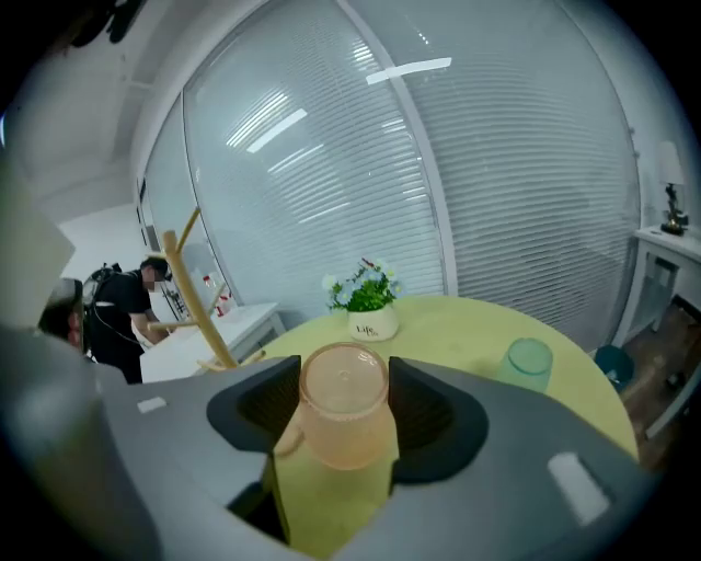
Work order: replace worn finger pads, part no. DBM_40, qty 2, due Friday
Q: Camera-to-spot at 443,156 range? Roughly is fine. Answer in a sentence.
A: I'd estimate 36 cm.
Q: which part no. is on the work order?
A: The part number is DBM_40.
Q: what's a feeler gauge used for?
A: It measures small gaps between two parts using thin blades of known thickness.
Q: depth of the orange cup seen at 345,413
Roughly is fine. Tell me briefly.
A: 8 cm from the camera.
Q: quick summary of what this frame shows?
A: A gripper is at a pale orange cup over a round yellow-green table with a green cup, a potted flower plant and a wooden branched stand nearby, and people working at a white table on the left.
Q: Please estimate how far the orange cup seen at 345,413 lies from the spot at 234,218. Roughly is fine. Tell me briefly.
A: Somewhere around 88 cm.
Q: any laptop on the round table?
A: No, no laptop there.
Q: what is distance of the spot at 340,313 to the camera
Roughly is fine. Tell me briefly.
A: About 56 cm from the camera.
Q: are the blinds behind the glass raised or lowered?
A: lowered
